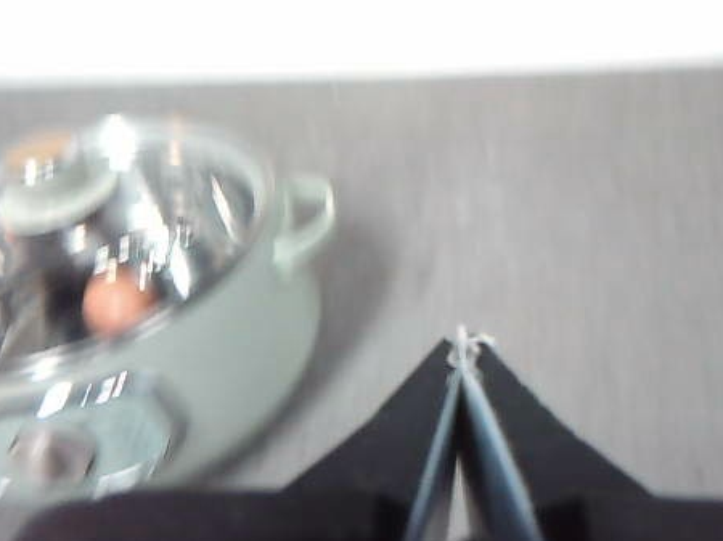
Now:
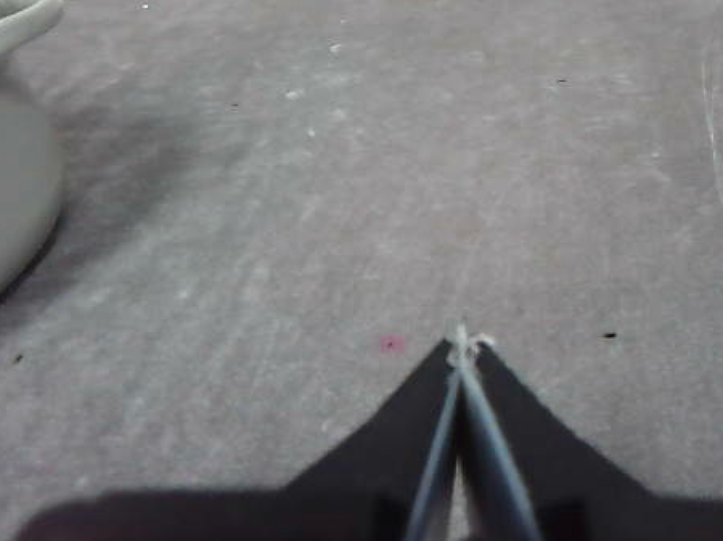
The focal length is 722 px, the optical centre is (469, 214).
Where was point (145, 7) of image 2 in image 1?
[335, 93]
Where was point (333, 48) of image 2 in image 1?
[491, 159]
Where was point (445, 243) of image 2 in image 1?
[585, 379]
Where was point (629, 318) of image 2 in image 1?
[716, 466]
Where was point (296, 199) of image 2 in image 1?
[474, 322]
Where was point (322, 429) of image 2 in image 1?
hidden
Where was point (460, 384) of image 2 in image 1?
on the gripper
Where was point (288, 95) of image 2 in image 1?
[460, 210]
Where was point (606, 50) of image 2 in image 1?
[718, 185]
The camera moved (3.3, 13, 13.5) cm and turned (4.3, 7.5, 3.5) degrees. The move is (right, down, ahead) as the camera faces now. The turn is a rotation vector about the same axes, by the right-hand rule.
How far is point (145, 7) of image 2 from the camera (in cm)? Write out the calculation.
In image 1: (335, 93)
Lens distortion: small
Corrected for the turn = (335, 93) rotated by (-4.3, -7.5, -3.5) degrees = (230, 156)
Parallax in y = 156 - 7 = 149 px
Pixels from centre = 156 - 214 = -58 px
Depth = (focal length * move down - pixels from centre * move ahead) / parallax = (722 * 13 - (-58) * 13.5) / 149 = (9386 - (-783)) / 149 = 10169 / 149 = 68.2 cm
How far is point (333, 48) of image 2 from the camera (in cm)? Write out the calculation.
In image 1: (491, 159)
Lens distortion: small
Corrected for the turn = (491, 159) rotated by (-4.3, -7.5, -3.5) degrees = (395, 215)
Parallax in y = 215 - 48 = 167 px
Pixels from centre = 215 - 214 = 1 px
Depth = (focal length * move down - pixels from centre * move ahead) / parallax = (722 * 13 - 1 * 13.5) / 167 = (9386 - 13.5) / 167 = 9372.5 / 167 = 56.1 cm
